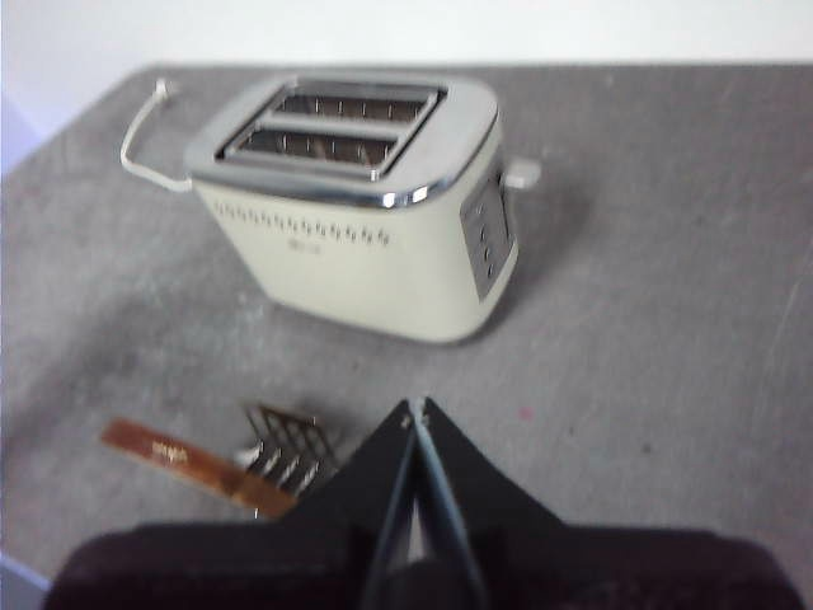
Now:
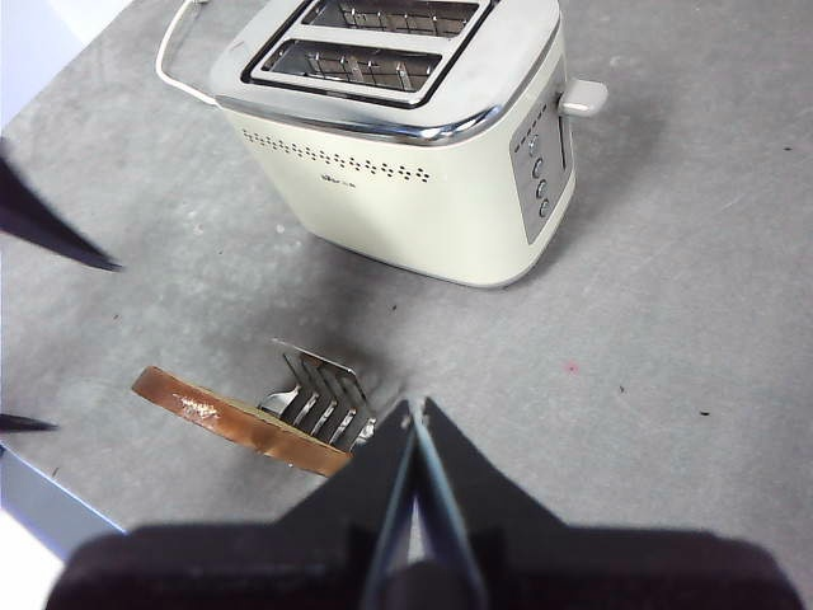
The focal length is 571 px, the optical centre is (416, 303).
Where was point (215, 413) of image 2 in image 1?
[184, 457]
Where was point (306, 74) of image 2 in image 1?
[275, 154]
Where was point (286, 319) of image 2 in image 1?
[248, 383]
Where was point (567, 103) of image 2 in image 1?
[507, 181]
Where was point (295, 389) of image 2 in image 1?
[258, 446]
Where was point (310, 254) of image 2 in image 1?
[272, 320]
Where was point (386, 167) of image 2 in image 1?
[349, 232]
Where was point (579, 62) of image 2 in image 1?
[516, 152]
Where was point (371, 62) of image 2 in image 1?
[334, 144]
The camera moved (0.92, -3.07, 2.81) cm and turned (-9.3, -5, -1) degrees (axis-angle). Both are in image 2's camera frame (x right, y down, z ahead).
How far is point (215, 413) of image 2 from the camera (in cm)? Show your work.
Match in image 1: (184, 457)
Lens distortion: small
Without the rotation = (184, 457) rotated by (9.3, 5, 1) degrees = (244, 354)
Parallax in y = 354 − 413 = -59 px
Pixels from centre = 354 − 303 = 51 px
Depth = (focal length × move down − pixels from centre × move ahead) ÷ parallax = (571 × (-3.07) − 51 × 2.81) ÷ (-59) = (-1752.97 − 143.31) ÷ (-59) = -1896.28 ÷ (-59) = 32.1 cm
